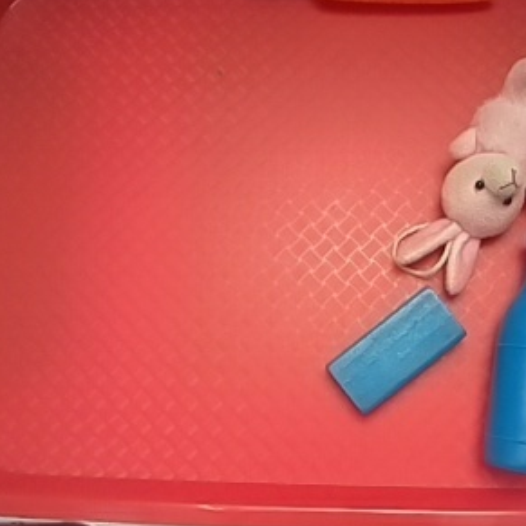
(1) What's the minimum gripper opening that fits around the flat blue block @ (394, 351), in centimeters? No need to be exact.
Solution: To grasp the flat blue block @ (394, 351), the gripper must open about 3 cm.
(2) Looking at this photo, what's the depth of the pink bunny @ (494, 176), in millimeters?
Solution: The depth of the pink bunny @ (494, 176) is 271 mm.
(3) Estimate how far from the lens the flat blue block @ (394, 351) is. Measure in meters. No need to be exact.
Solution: Looking through the camera, the flat blue block @ (394, 351) is about 0.28 m away.
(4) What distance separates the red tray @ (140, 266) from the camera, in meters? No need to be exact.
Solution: The distance from the camera to the red tray @ (140, 266) is 0.30 m.
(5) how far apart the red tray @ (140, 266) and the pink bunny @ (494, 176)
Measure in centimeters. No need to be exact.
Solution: From the red tray @ (140, 266) to the pink bunny @ (494, 176) it is 18 cm.
